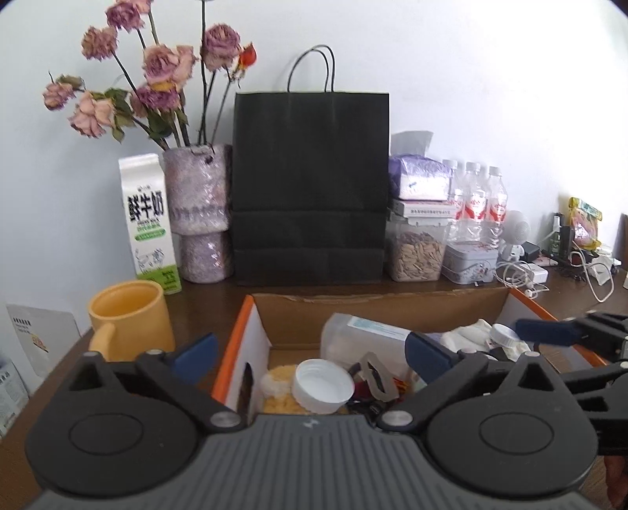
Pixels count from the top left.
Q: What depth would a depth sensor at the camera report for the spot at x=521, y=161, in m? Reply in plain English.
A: Its depth is about 0.554 meters.
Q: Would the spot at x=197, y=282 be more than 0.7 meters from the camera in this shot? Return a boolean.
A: False
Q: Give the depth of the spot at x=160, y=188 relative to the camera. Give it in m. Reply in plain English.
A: 0.403 meters or so.
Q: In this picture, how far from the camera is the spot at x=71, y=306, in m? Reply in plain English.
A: Looks like 0.621 meters.
